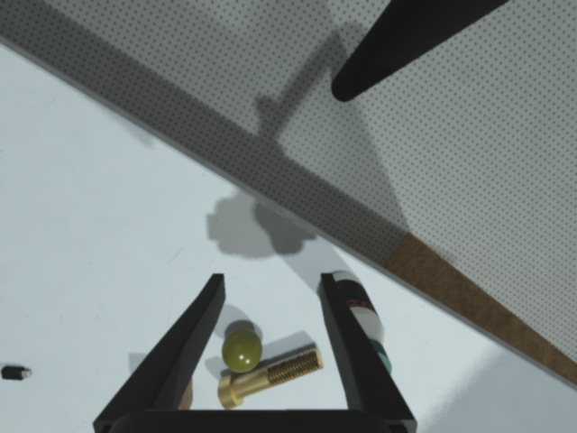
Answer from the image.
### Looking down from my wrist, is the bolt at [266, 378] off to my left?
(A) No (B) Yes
B

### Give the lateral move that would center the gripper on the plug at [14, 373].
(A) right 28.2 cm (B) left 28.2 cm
B

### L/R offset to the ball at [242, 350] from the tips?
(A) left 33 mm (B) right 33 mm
A

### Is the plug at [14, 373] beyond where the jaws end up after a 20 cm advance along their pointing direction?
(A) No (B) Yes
A

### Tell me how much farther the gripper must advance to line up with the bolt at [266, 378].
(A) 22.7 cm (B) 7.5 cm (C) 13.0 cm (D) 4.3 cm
B

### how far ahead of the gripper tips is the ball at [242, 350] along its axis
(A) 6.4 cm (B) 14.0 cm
A

